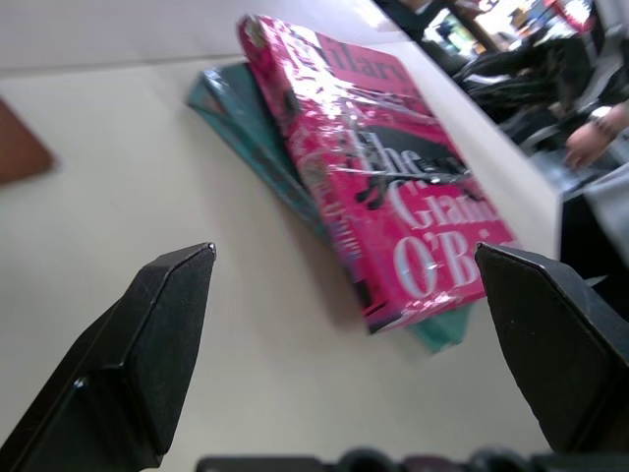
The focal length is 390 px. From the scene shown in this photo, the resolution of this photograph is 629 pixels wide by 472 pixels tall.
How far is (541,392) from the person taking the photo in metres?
0.075

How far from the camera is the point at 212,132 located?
0.264 metres

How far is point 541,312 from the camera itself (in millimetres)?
76

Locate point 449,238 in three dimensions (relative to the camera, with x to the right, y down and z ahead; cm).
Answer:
(8.7, 0.0, 24.9)

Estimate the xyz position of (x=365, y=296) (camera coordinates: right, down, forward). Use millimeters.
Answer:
(27, 31, 204)

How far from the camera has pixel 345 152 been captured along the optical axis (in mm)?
242

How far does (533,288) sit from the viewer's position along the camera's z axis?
0.257ft

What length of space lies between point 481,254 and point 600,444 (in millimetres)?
50

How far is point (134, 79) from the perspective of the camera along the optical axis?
251 millimetres

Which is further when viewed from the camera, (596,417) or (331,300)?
(331,300)

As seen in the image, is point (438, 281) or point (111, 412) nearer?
point (111, 412)

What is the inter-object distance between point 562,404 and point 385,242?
0.151 m

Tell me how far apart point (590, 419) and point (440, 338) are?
7.62 inches

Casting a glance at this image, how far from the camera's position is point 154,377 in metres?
0.066

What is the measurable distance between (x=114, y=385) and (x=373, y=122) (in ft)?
0.840

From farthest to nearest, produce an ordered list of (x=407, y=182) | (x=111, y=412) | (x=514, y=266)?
1. (x=407, y=182)
2. (x=514, y=266)
3. (x=111, y=412)

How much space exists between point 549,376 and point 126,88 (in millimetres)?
264

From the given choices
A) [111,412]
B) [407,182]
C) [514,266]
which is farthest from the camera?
[407,182]

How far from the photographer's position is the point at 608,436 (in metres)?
0.062

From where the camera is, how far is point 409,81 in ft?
1.160

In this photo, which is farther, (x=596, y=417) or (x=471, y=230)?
(x=471, y=230)

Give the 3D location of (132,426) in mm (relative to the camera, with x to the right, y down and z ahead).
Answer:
(-31, 32, 65)

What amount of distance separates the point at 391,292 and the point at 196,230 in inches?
4.25
